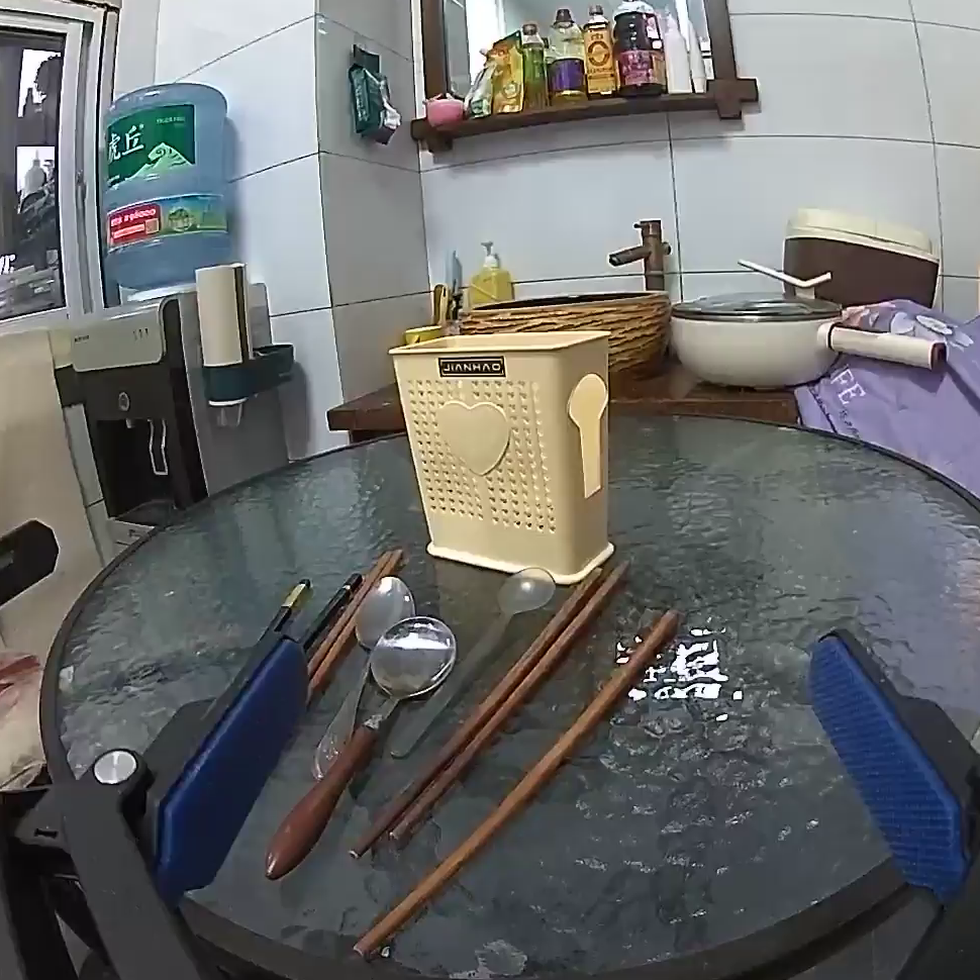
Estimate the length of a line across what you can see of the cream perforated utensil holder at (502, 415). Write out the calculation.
True size ≈ 13.9 cm
Edges: (413, 461), (606, 456)
Apparent size = √((606 - 413)² + (461 - 456)²) = 193 px
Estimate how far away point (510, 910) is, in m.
0.172
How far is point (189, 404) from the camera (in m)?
0.937
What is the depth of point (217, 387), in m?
0.941
